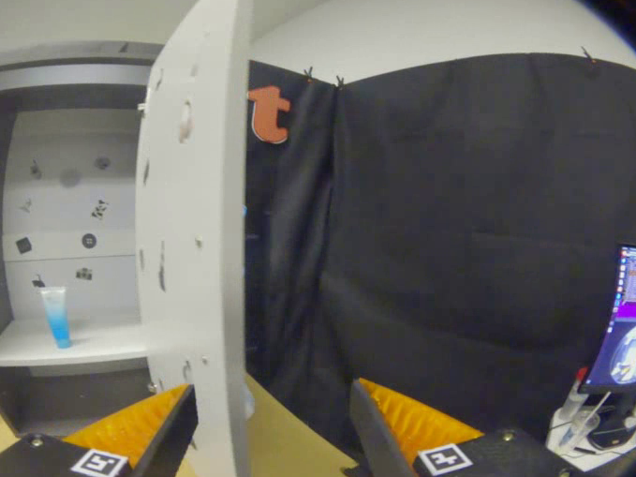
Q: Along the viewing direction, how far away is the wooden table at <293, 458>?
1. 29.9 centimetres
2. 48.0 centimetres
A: 2
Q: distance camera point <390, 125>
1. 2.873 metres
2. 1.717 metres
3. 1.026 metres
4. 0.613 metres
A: 3
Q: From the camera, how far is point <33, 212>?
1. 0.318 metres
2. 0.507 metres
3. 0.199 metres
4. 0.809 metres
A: 2
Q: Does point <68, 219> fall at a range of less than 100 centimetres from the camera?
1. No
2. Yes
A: 2
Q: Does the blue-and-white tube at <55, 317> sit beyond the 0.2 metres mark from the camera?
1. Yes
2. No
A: 1
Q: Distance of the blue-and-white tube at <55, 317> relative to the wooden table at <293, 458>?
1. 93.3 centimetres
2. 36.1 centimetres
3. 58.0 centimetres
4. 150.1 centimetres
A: 3
